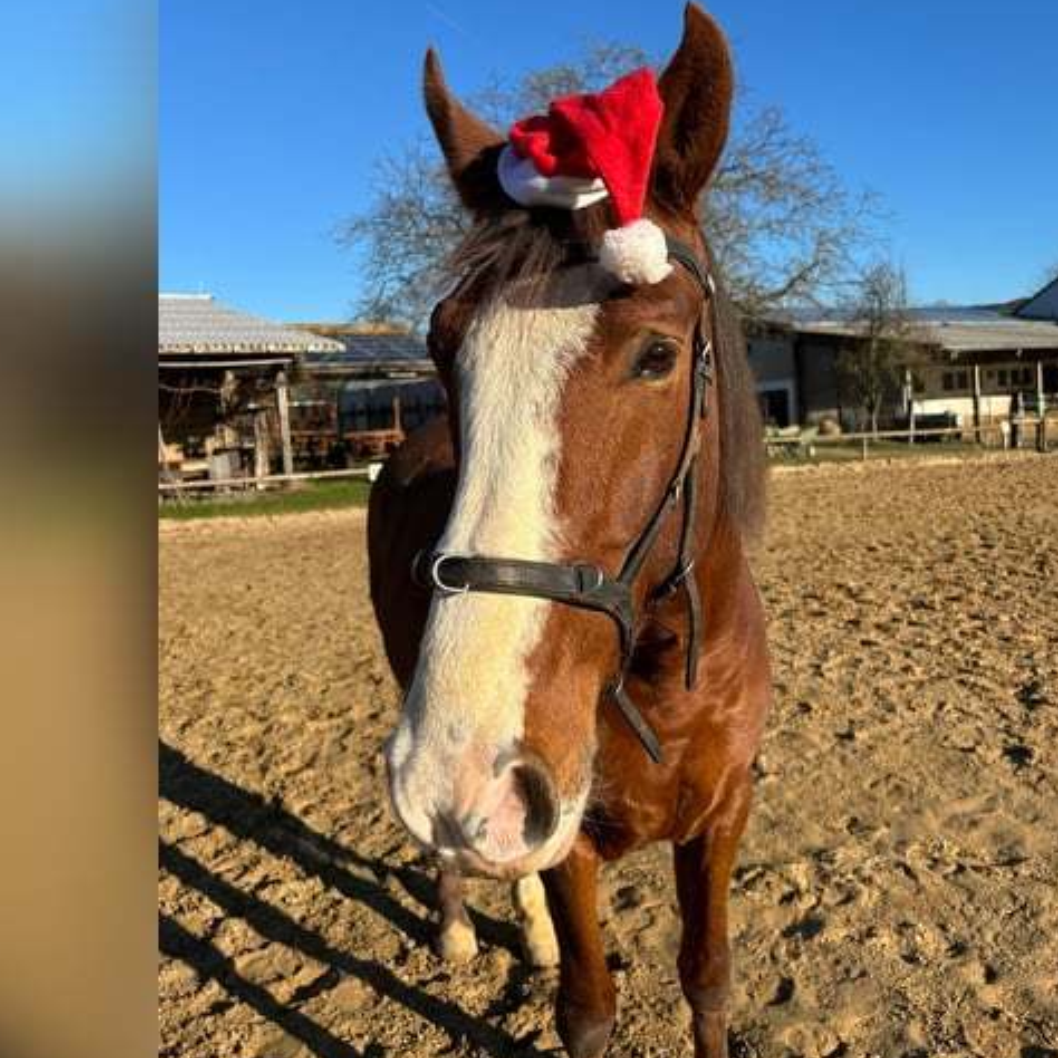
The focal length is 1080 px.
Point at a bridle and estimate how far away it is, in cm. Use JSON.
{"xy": [588, 574], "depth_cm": 83.2}
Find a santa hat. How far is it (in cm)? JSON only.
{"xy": [597, 166], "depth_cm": 89.1}
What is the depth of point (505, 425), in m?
0.83
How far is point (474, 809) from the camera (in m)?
0.75
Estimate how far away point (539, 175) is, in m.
0.92
